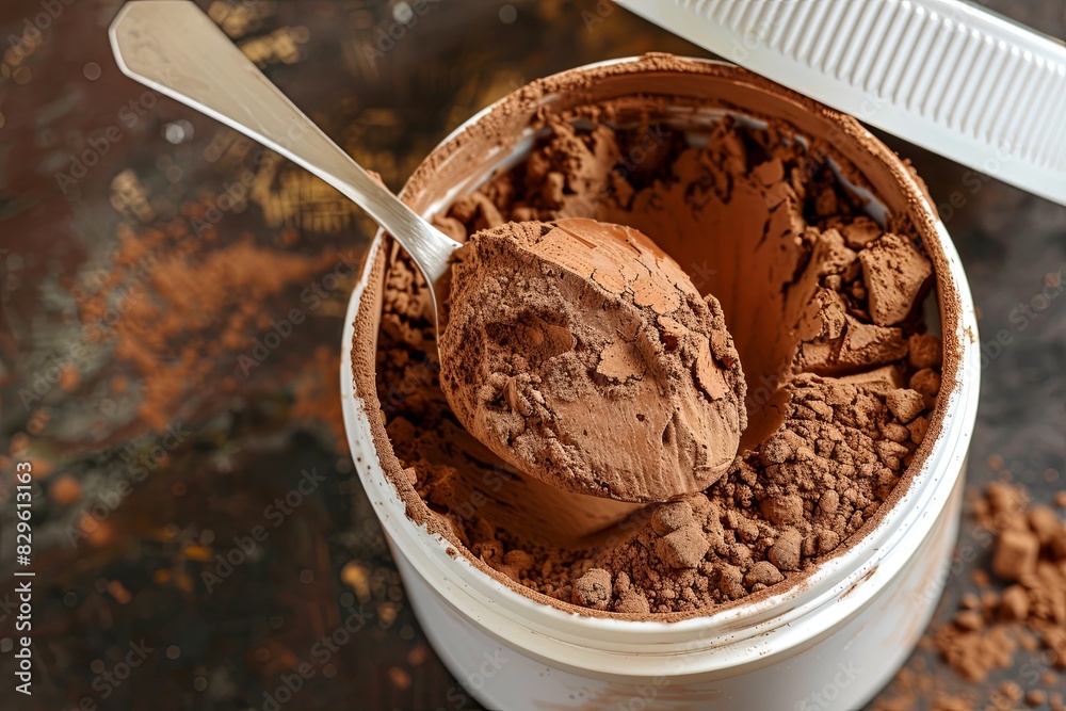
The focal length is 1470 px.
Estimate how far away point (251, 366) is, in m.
0.344
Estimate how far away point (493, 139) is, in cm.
28.1
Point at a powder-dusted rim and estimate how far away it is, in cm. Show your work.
Location: (867, 165)
Edge pixels: (410, 178), (960, 464)
Size in pixels = √((960 − 410)² + (464 − 178)²) = 620 px
Real size ≈ 11.1 cm
Depth = focal length × real size / size in pixels = 1470 × 11.1 / 620 = 26.3 cm
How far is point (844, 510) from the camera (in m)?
0.247
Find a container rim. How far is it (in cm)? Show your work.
Location: (740, 615)
Edge pixels: (415, 567), (974, 370)
Size in pixels = √((974 − 415)² + (567 − 370)²) = 593 px
Real size ≈ 9.9 cm
Depth = focal length × real size / size in pixels = 1470 × 9.9 / 593 = 24.5 cm
